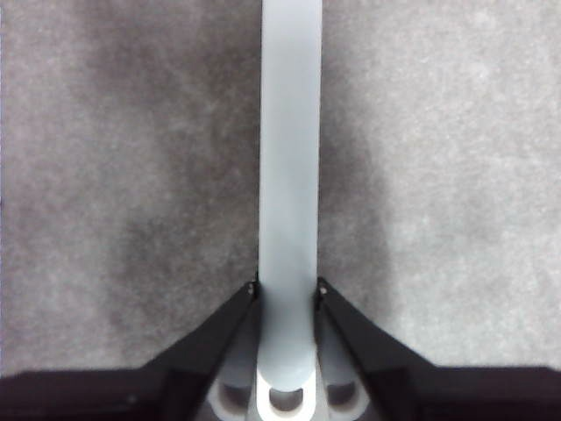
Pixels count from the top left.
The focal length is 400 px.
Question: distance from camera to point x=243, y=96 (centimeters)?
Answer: I'd estimate 14.0cm.

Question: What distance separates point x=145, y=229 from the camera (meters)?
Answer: Point x=145, y=229 sits about 0.131m away.

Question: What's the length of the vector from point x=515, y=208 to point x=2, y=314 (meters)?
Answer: 0.180m

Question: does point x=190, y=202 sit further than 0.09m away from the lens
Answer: yes

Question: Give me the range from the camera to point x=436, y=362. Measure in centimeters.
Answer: Estimated at 14.1cm.

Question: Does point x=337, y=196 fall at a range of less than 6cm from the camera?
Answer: no

